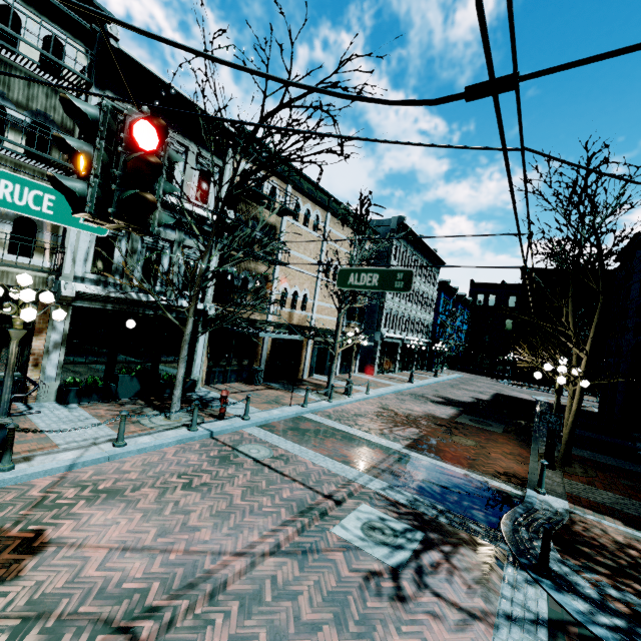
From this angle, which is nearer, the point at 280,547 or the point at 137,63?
the point at 280,547

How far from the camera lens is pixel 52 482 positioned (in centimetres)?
611

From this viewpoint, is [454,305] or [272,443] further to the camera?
[454,305]

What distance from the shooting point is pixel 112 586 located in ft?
13.5

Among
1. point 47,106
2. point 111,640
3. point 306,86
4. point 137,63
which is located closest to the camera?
point 306,86

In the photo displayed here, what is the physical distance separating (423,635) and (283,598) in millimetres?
1834

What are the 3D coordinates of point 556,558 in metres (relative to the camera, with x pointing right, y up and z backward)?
(4.42, -4.46, -6.01)

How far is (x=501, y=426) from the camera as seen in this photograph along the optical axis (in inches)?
637

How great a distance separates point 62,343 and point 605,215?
18720 mm

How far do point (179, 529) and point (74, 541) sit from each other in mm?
1444

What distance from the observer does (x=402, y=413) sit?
52.0 feet

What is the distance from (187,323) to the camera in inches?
390

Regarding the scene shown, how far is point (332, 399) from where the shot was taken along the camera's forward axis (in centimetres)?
1532

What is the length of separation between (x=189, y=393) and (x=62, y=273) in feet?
20.1

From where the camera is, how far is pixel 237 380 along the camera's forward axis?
16.5m

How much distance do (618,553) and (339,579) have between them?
588cm

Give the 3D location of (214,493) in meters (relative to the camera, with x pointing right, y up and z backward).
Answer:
(-2.16, -3.53, -6.54)

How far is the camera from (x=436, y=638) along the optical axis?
4.06 metres

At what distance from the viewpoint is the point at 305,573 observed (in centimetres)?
480

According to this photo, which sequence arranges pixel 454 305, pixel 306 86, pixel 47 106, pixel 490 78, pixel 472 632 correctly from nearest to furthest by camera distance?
pixel 490 78, pixel 306 86, pixel 472 632, pixel 47 106, pixel 454 305

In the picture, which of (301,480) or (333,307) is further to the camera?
(333,307)

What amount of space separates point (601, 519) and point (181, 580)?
929 cm

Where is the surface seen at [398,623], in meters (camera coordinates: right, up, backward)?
(1.02, -3.97, -4.20)
